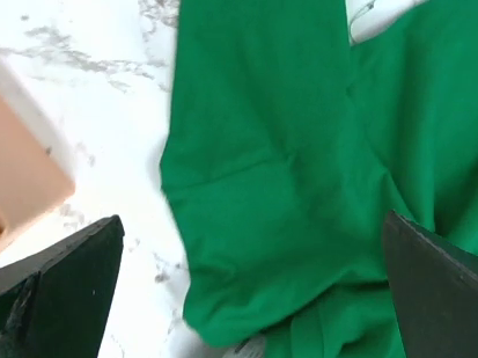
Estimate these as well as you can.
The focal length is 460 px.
Q: Checking alignment with the green t-shirt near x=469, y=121: does the arm go left or right? Reply in plain English.
A: In the photo, the green t-shirt is found to the right of the gripper.
Q: What is the remaining forward travel for the fingers to reach the green t-shirt, in metres? Reply in plain English.
A: Along where the gripper points, the separation between its tips and the green t-shirt is 0.135 m.
